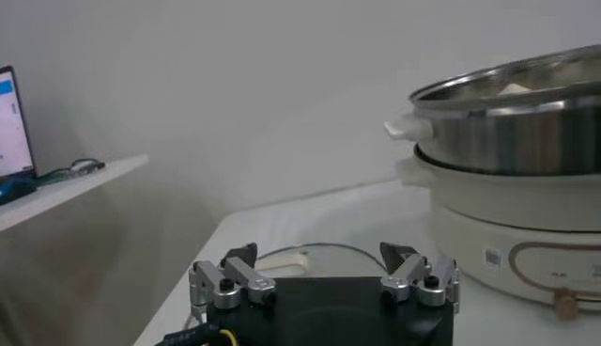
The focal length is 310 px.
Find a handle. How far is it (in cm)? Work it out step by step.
Location: (411, 129)
Opposite edges: (387, 132), (430, 123)
Apparent span = √((430 − 387)² + (132 − 123)²) = 44 px
Physical span ≈ 4.8 cm
Depth = focal length × physical span / apparent span = 310 × 4.8 / 44 = 33.8 cm
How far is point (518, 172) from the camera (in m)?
0.271
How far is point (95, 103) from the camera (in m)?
0.735
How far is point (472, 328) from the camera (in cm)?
30.9
